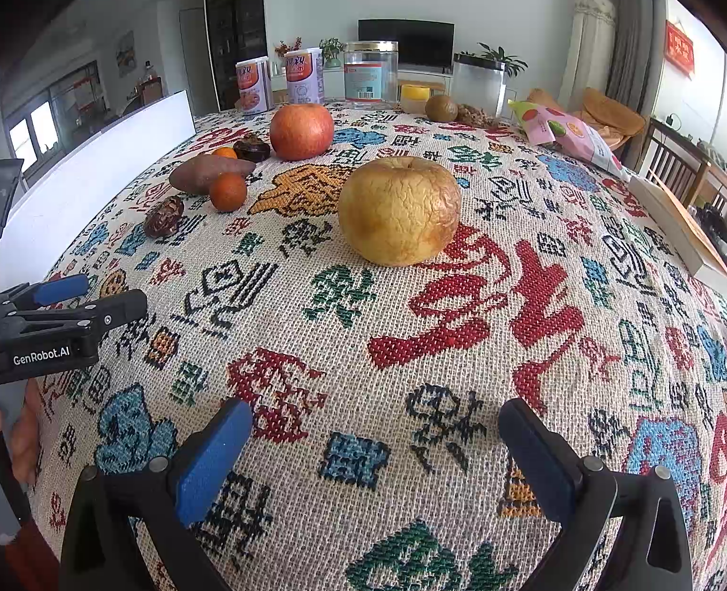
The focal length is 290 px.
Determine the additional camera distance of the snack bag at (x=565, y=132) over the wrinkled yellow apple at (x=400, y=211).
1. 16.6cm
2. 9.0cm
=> 1
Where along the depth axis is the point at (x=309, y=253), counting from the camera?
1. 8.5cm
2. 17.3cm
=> 2
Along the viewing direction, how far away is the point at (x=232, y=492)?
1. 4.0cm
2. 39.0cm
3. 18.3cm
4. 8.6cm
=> 4
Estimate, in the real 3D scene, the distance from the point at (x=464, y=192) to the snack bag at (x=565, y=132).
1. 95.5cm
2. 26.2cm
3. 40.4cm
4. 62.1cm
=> 2
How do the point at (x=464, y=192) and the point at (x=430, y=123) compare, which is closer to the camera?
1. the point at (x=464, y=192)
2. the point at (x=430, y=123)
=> 1
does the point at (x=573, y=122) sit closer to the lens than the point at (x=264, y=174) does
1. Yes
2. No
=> 2
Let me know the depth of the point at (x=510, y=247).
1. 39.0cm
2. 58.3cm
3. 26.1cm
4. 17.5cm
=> 4
